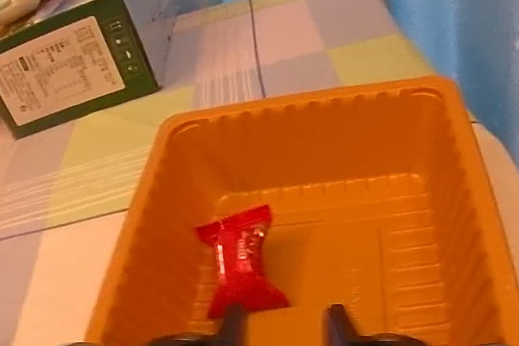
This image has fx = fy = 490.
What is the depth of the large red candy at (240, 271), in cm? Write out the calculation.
Actual span ≈ 6.3 cm
Endpoints: (230, 216), (248, 312)
Apparent span = sqrt((248 - 230)^2 + (312 - 216)^2) = 98 px
Depth = focal length * actual span / apparent span = 490 * 6.3 / 98 = 31.5 cm
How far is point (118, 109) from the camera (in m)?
0.525
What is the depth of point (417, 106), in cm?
32.9
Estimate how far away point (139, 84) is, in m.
0.522
